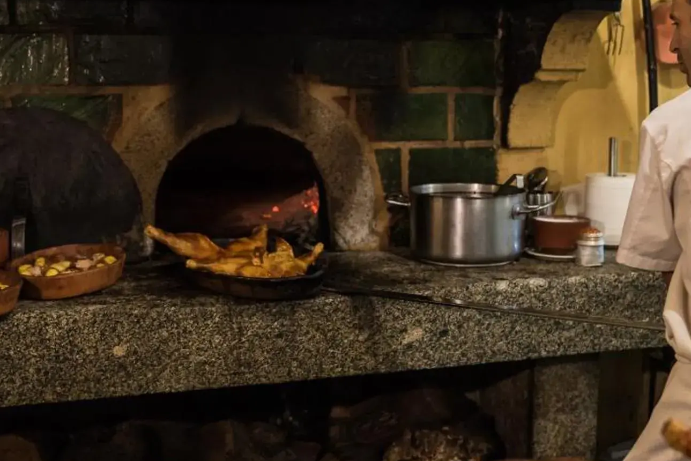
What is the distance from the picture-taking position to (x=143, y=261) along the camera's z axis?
3510mm

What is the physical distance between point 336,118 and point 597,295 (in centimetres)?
117

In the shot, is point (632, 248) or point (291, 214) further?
point (291, 214)

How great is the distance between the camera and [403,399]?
3568 mm

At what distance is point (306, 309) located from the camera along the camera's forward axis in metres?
2.95

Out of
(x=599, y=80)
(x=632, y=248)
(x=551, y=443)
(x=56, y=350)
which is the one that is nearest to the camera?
(x=632, y=248)

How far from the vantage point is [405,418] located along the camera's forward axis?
3524 millimetres

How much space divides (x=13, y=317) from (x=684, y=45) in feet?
6.34

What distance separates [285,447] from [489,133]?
1.46 m

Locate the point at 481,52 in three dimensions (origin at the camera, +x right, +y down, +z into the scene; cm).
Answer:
(54, -70, 379)

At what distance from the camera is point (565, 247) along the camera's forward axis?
3486 mm

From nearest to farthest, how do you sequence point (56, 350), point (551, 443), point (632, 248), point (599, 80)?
point (632, 248)
point (56, 350)
point (551, 443)
point (599, 80)

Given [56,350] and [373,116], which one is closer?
[56,350]

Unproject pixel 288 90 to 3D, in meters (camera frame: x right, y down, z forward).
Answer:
(-0.21, -0.51, 3.57)

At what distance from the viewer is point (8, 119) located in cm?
334

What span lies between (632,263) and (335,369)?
1.03 meters

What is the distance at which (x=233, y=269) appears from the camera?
297 cm

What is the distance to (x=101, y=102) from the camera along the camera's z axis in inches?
134

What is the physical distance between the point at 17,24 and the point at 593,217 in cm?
214

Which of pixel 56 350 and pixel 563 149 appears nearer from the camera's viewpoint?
pixel 56 350

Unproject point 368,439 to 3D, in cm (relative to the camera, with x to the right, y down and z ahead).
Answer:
(9, 74, 348)

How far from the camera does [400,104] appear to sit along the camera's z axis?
12.2 feet

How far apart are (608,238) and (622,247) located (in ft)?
4.09
